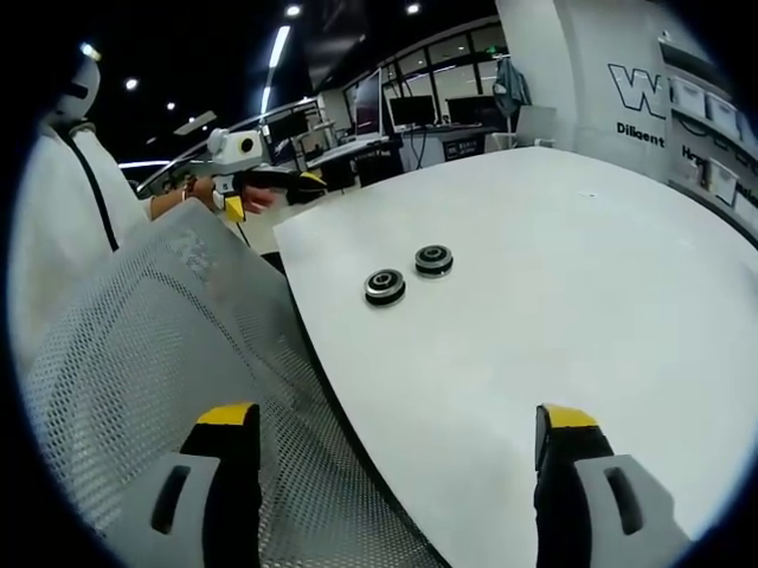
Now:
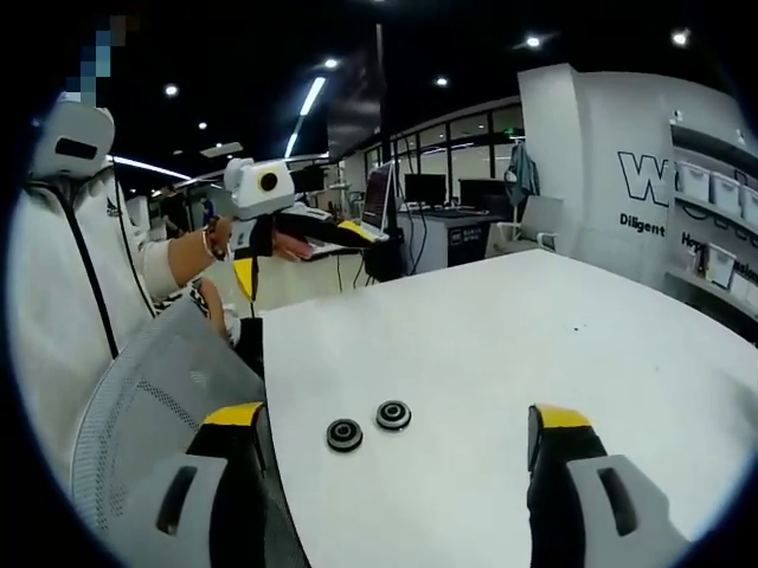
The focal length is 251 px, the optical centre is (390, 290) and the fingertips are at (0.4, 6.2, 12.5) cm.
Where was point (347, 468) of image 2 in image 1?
[390, 321]
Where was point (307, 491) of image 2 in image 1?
[349, 357]
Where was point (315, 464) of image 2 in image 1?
[354, 323]
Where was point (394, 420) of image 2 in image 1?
[436, 260]
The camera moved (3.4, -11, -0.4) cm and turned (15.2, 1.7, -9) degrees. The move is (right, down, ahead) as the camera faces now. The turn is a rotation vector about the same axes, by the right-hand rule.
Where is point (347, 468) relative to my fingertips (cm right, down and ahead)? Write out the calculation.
In image 1: (390, 321)
Lens distortion: too large to triangulate
Depth: about 22.9 cm
Right of the camera: about -4.8 cm
Down from the camera: about 20.1 cm
Offset = (right, down, depth) - fingertips = (-4.8, 20.1, 22.9) - (0.4, 6.2, 12.5) = (-5.2, 13.9, 10.4) cm
Between the fingers? no
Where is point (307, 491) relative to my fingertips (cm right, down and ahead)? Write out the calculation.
In image 1: (349, 357)
Lens distortion: too large to triangulate
Depth: about 19.5 cm
Right of the camera: about -9.0 cm
Down from the camera: about 21.8 cm
Offset = (right, down, depth) - fingertips = (-9.0, 21.8, 19.5) - (0.4, 6.2, 12.5) = (-9.4, 15.6, 7.0) cm
Between the fingers? no
